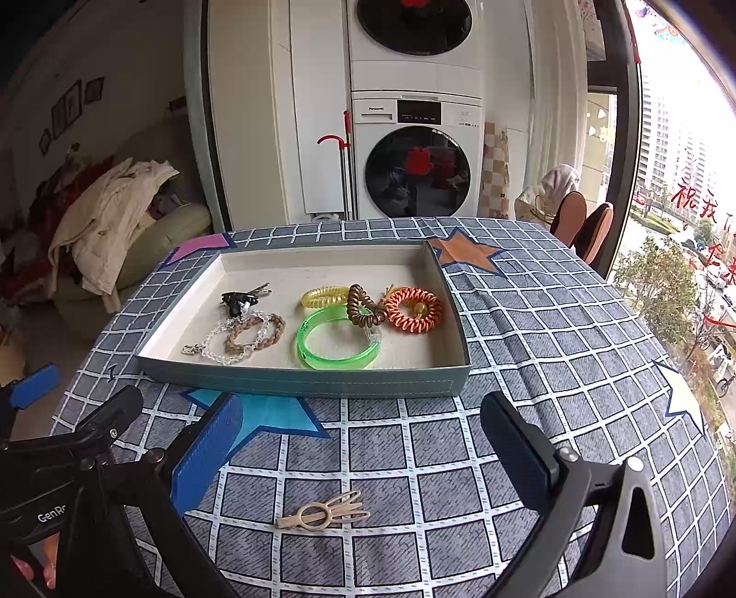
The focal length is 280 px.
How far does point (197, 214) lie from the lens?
98.6 cm

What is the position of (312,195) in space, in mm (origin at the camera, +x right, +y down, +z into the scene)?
(-239, -593, 1317)

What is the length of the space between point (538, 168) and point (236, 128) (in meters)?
1.27

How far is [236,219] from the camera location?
107.2cm

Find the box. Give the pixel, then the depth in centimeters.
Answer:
(303,382), 19.8 centimeters

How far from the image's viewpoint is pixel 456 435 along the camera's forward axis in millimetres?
179

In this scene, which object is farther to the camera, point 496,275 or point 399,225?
point 399,225

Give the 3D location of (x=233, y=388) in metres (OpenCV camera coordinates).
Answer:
(-0.104, 0.060, 0.211)

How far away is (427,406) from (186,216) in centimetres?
112.7

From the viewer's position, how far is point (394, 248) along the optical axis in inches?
13.97

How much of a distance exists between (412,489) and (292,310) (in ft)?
0.70

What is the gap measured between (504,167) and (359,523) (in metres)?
1.53

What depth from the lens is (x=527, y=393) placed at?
20.1 cm

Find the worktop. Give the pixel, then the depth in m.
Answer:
(529, 322), 0.268 m

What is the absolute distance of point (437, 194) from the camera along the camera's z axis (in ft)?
4.02

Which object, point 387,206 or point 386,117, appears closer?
point 386,117

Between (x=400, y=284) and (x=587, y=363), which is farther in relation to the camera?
(x=400, y=284)

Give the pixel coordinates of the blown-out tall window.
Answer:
(681, 193)

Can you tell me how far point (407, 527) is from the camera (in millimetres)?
131

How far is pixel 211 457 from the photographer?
0.239 feet
